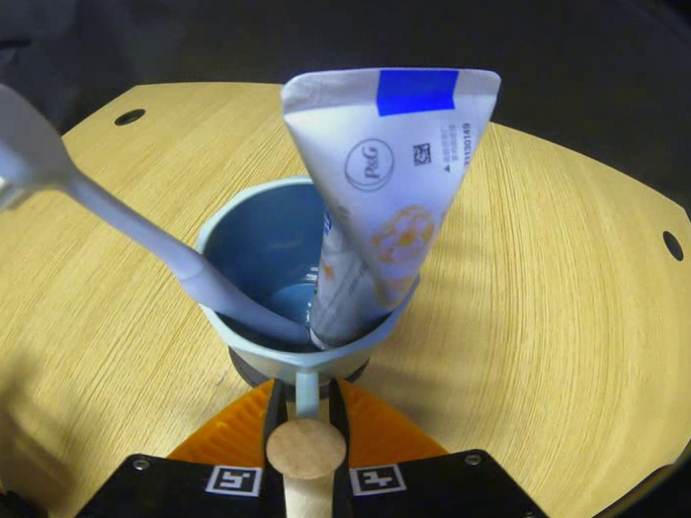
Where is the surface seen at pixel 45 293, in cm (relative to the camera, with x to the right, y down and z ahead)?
(-30.4, 4.6, 21.4)

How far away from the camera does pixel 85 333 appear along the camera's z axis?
0.20 m

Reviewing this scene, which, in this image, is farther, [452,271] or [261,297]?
[452,271]

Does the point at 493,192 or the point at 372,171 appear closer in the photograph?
the point at 372,171

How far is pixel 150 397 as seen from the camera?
18.2cm

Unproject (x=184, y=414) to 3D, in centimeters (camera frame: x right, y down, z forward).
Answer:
(-11.0, 13.0, 18.0)

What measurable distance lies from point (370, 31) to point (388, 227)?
37.7 cm

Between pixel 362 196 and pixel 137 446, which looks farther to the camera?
pixel 137 446

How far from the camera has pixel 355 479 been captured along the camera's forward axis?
6.5 cm

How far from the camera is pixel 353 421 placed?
10.3cm

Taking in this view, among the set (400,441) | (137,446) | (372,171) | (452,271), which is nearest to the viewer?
(372,171)

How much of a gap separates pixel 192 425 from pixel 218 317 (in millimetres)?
136

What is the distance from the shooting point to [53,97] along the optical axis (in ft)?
1.08

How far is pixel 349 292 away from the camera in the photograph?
0.358 feet

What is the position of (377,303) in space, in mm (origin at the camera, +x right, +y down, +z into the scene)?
(12, 18, 113)

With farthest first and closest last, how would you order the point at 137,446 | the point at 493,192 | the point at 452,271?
the point at 493,192
the point at 452,271
the point at 137,446

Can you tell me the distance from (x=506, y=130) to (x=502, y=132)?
1.4 centimetres

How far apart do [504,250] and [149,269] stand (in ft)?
1.08

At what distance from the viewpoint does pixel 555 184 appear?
34.2cm

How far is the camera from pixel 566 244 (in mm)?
288

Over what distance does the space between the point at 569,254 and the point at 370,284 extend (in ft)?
0.97

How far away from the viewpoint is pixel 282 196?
0.16m

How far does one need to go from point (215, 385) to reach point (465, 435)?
18.7cm
